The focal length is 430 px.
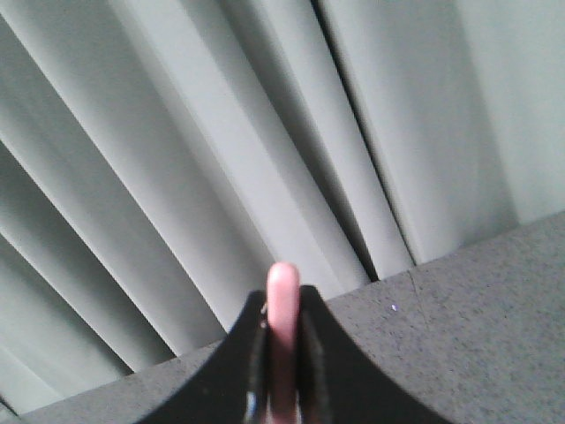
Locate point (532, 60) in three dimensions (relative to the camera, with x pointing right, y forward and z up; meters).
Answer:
(0.230, 0.398, 0.128)

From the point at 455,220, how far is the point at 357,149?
0.134 m

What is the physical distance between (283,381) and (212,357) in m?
0.022

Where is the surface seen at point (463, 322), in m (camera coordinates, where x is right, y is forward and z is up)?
(0.156, 0.373, -0.103)

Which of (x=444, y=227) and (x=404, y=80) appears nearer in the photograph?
(x=404, y=80)

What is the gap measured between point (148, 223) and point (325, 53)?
283 mm

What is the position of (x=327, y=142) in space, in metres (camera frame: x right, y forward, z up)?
(0.046, 0.417, 0.057)

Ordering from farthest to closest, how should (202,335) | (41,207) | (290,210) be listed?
(202,335), (41,207), (290,210)

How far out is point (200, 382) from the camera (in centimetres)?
7.1

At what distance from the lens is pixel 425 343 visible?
0.374 metres

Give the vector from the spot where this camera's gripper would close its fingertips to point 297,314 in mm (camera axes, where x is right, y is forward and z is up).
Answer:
(1, -21, 7)

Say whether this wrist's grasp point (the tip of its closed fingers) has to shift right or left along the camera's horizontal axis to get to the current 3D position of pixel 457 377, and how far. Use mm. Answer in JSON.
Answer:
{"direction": "right", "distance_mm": 132}

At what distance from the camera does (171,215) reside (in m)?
0.468

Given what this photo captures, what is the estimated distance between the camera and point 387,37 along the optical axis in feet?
1.254

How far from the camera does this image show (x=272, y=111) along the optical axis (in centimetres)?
42.3

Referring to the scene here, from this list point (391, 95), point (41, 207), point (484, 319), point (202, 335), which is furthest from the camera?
point (202, 335)

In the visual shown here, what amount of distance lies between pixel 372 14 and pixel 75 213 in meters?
0.366

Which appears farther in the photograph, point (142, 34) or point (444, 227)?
point (444, 227)

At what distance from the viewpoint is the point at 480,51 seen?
413 millimetres

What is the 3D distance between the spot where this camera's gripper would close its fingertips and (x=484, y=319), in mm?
307

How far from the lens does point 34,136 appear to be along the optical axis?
45.3 cm

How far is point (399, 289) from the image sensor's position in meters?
0.449

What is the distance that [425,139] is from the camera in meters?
0.420

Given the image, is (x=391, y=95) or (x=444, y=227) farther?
(x=444, y=227)

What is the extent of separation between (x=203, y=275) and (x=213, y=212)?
7.2 centimetres

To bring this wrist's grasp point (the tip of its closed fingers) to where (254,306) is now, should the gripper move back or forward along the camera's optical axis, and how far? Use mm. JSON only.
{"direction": "back", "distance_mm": 17}

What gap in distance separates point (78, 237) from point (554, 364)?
0.494 metres
